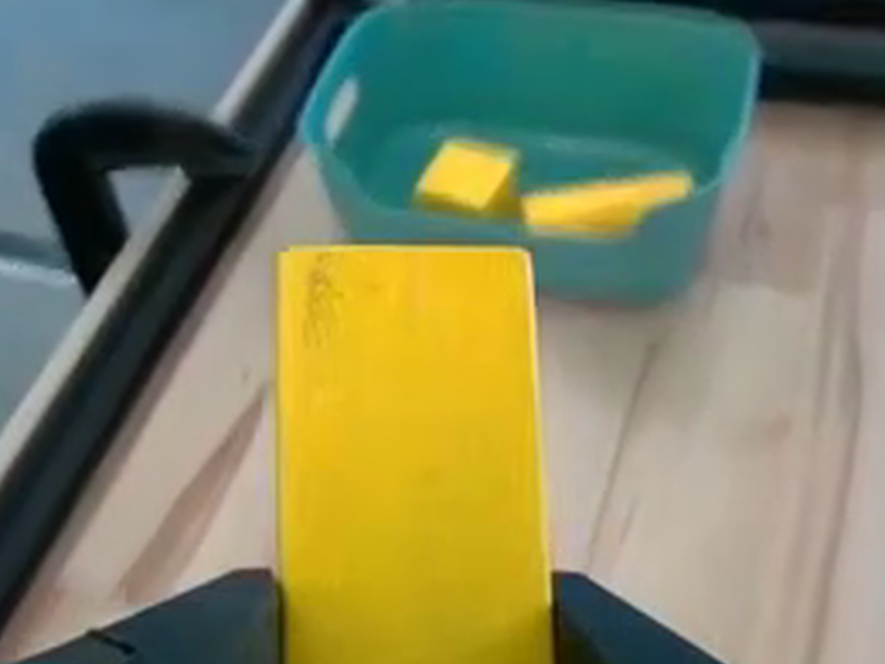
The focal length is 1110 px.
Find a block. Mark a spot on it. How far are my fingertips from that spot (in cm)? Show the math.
Where the fingertips would meet: at (402, 634), depth ≈ 11.0 cm
Block: at (468, 185), depth ≈ 41.6 cm
Forward = object depth − fingertip depth = 41.6 − 11.0 = 30.6 cm
Right of the fingertips ≈ 5.3 cm
Down from the fingertips ≈ -11.5 cm
Straight-line distance = √(forward² + right² + down²) = √(30.6² + 5.3² + (-11.5)²) = 33.1 cm
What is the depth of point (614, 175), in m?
0.45
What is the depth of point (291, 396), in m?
0.10
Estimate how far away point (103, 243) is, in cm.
50.2
